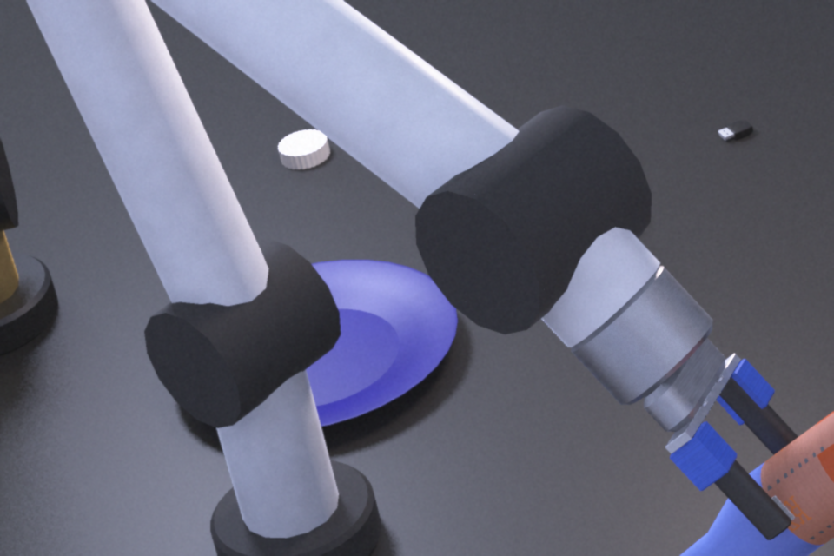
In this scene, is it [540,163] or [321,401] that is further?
[321,401]

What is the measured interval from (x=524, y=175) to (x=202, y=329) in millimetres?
400

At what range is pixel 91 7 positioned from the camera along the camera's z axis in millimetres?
1805

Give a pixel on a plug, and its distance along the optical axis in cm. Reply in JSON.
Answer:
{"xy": [737, 130], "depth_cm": 240.2}

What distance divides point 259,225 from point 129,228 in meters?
0.129

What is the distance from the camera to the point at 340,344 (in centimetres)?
224.4

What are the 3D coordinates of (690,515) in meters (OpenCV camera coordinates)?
(0.202, 0.176, 1.971)

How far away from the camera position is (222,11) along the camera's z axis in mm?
1653

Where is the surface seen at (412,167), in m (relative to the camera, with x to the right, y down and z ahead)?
(-0.003, -0.066, 1.584)

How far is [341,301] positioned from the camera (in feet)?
7.528

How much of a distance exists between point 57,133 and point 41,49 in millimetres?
198

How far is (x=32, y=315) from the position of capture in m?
2.338

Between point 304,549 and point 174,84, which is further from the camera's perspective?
point 304,549

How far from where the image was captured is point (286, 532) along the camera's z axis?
198.1 centimetres

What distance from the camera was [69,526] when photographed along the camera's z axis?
2.107m

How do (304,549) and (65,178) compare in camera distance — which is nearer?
(304,549)

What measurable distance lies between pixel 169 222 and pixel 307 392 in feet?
0.576

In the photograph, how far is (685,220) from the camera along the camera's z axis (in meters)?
2.310
